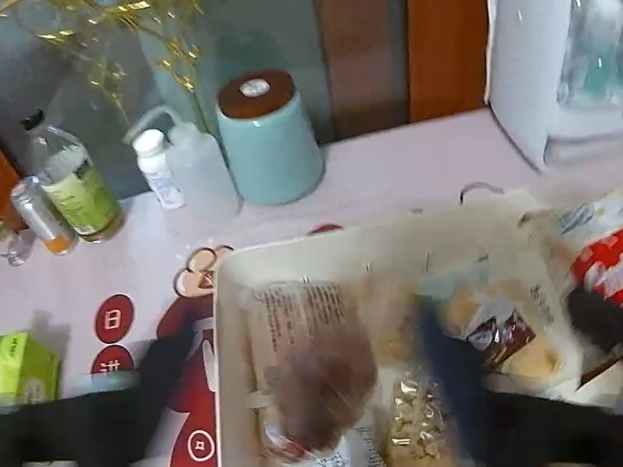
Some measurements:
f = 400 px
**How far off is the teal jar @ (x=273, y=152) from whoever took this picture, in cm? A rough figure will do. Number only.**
44

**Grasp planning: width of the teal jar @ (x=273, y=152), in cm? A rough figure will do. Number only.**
10

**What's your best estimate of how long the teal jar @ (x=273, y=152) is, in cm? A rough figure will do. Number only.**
16

